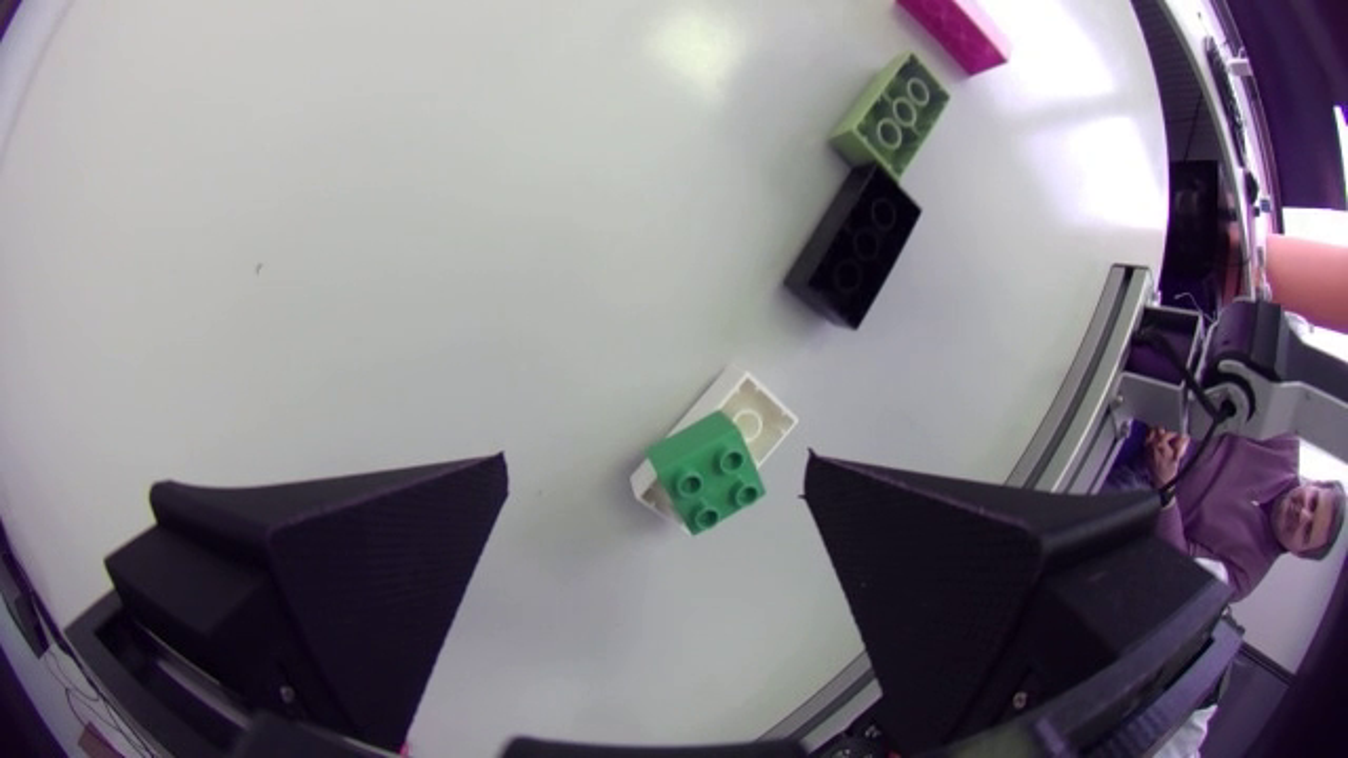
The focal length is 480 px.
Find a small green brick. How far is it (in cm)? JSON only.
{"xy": [708, 481], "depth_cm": 15.7}
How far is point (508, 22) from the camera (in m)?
0.16
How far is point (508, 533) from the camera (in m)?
0.19
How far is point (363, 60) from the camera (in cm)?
15.0
